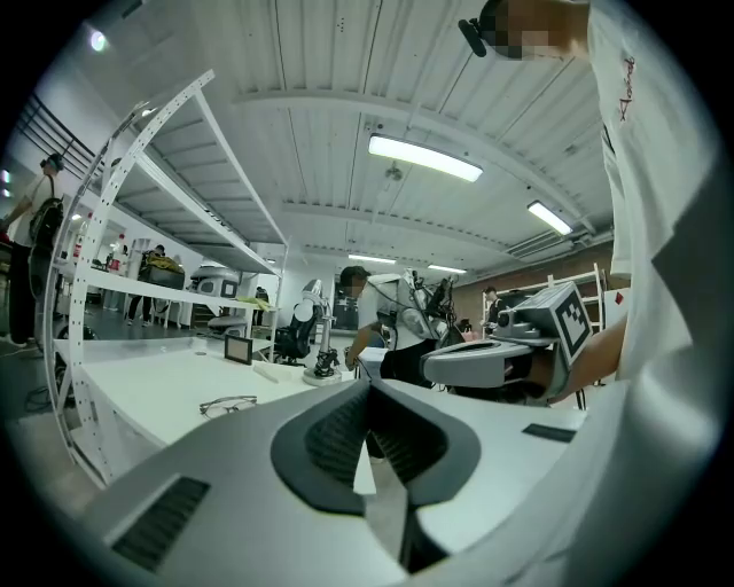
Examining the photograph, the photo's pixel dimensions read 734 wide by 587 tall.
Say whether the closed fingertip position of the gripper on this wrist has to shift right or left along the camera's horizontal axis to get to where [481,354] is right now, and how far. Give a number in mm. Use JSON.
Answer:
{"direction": "right", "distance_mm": 89}

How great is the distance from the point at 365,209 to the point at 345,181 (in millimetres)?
736

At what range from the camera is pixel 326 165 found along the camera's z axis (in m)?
1.99

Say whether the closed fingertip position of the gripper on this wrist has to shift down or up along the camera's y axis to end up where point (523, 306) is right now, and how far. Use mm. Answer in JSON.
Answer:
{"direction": "up", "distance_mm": 35}

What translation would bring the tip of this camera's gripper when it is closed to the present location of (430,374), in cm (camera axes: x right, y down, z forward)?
(4.9, 2.1, 2.9)

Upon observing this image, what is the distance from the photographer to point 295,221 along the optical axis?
3424 mm

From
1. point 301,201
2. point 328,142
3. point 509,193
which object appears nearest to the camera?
point 328,142

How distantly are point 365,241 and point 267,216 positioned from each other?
299.3 centimetres

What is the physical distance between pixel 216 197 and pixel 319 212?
1.89 metres

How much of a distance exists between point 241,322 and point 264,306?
1.056ft

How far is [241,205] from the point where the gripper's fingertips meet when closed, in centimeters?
174.0

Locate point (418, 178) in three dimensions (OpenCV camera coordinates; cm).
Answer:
(72.5, -155.4, 209.4)

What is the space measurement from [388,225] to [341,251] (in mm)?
2020

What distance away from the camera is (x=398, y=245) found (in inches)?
169.70

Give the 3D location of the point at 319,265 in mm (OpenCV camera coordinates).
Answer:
(-1362, -747, 4999)

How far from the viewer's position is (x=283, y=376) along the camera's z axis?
53.7 centimetres

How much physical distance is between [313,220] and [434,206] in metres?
2.35

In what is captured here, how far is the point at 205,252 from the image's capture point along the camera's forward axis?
1210 mm

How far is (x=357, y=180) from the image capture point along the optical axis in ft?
7.42

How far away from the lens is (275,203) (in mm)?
2511

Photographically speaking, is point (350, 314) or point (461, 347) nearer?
point (461, 347)

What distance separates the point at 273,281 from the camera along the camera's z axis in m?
4.70

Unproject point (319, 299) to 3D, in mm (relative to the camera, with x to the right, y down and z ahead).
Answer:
(-127, 26, 469)

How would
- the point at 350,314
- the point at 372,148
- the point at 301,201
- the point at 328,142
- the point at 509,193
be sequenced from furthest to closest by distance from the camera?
the point at 350,314 > the point at 301,201 > the point at 509,193 > the point at 328,142 > the point at 372,148

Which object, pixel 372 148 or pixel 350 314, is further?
pixel 350 314

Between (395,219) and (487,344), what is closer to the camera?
(487,344)

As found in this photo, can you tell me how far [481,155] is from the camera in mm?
1447
